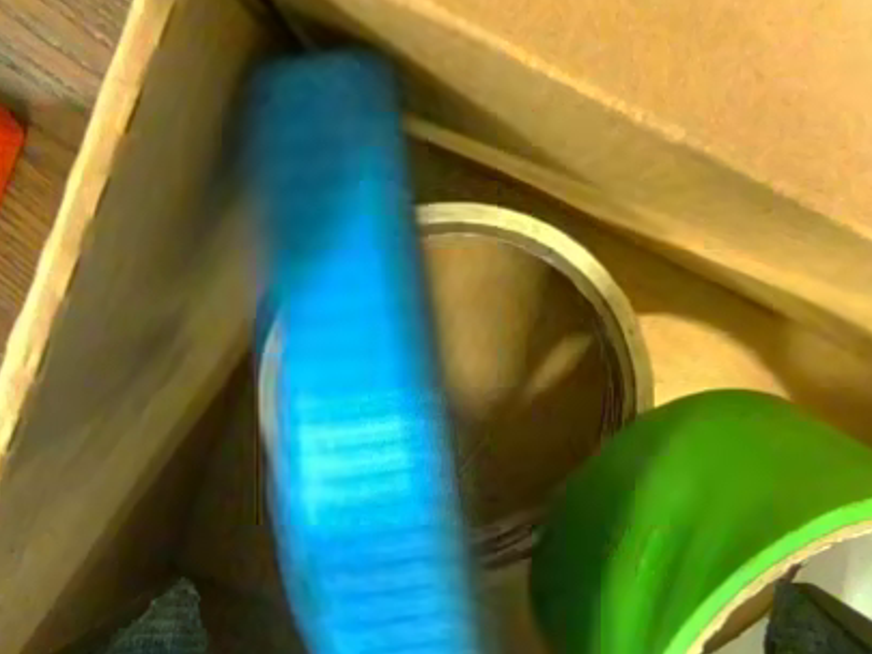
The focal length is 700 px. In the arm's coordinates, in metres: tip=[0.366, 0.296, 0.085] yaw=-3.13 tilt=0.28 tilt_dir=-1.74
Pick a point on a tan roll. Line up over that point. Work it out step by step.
Tan roll: pixel (530, 362)
Going straight down, the gripper lands at: (475, 439)
Gap right in the image ~ 0.014 m
Gap up in the image ~ 0.021 m
Image right, in the arm's axes = (cos(yaw), sin(yaw)) = (cos(-3.13), sin(-3.13)) = (-1.000, -0.012)
Image up, in the arm's axes = (-sin(yaw), cos(yaw)) = (0.012, -1.000)
Move = gap right * image right + gap up * image up = 0.014 * (-1.000, -0.012) + 0.021 * (0.012, -1.000) = (-0.014, -0.021) m
Target = tip + move = (0.366, 0.296) + (-0.014, -0.021) = (0.352, 0.275) m
Distance to move = sqrt((-0.014)**2 + (-0.021)**2) = 0.025 m
Already lined up (within 0.02 m)? 0.025 >= 0.02, so no
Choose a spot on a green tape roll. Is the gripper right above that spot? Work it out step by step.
Green tape roll: pixel (735, 534)
Going straight down, the gripper lands at: (475, 439)
Gap right in the image ~ 0.043 m
Gap up in the image ~ 0.001 m
Image right, in the arm's axes = (cos(yaw), sin(yaw)) = (cos(-3.13), sin(-3.13)) = (-1.000, -0.012)
Image up, in the arm's axes = (-sin(yaw), cos(yaw)) = (0.012, -1.000)
Move = gap right * image right + gap up * image up = 0.043 * (-1.000, -0.012) + 0.001 * (0.012, -1.000) = (-0.043, -0.002) m
Target = tip + move = (0.366, 0.296) + (-0.043, -0.002) = (0.323, 0.294) m
Distance to move = sqrt((-0.043)**2 + (-0.002)**2) = 0.043 m
Lined up (within 0.02 m)? 0.043 >= 0.02, so no
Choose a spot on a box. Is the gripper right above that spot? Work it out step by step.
Box: pixel (89, 405)
Going straight down, the gripper lands at: (475, 439)
Gap right in the image ~ -0.057 m
Gap up in the image ~ 0.027 m
Image right, in the arm's axes = (cos(yaw), sin(yaw)) = (cos(-3.13), sin(-3.13)) = (-1.000, -0.012)
Image up, in the arm's axes = (-sin(yaw), cos(yaw)) = (0.012, -1.000)
Move = gap right * image right + gap up * image up = -0.057 * (-1.000, -0.012) + 0.027 * (0.012, -1.000) = (0.057, -0.026) m
Target = tip + move = (0.366, 0.296) + (0.057, -0.026) = (0.423, 0.270) m
Distance to move = sqrt(0.057**2 + (-0.026)**2) = 0.063 m
Lined up (within 0.02 m)? 0.063 >= 0.02, so no
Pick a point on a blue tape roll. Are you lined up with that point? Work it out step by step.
Blue tape roll: pixel (358, 405)
Going straight down, the gripper lands at: (475, 439)
Gap right in the image ~ -0.019 m
Gap up in the image ~ 0.027 m
Image right, in the arm's axes = (cos(yaw), sin(yaw)) = (cos(-3.13), sin(-3.13)) = (-1.000, -0.012)
Image up, in the arm's axes = (-sin(yaw), cos(yaw)) = (0.012, -1.000)
Move = gap right * image right + gap up * image up = -0.019 * (-1.000, -0.012) + 0.027 * (0.012, -1.000) = (0.019, -0.027) m
Target = tip + move = (0.366, 0.296) + (0.019, -0.027) = (0.385, 0.269) m
Distance to move = sqrt(0.019**2 + (-0.027)**2) = 0.033 m
Lined up (within 0.02 m)? 0.033 >= 0.02, so no
